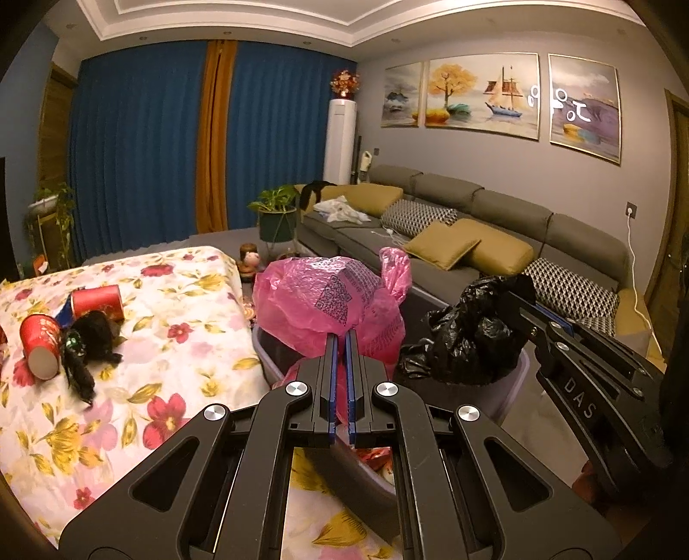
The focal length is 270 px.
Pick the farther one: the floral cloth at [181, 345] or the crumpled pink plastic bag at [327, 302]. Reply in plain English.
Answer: The floral cloth is the farther one.
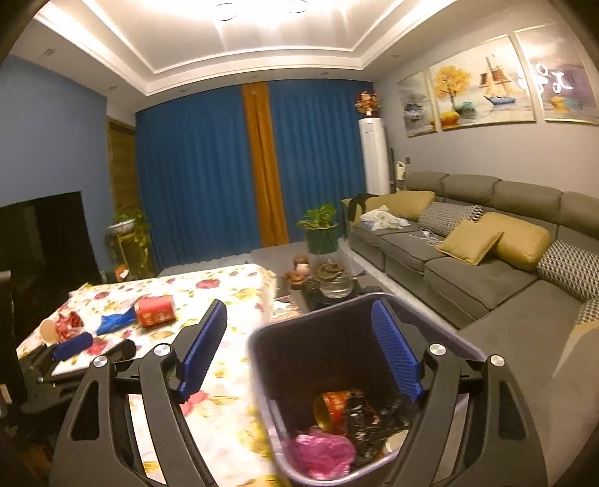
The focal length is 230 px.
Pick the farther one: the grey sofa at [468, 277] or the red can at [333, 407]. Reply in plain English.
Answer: The grey sofa is the farther one.
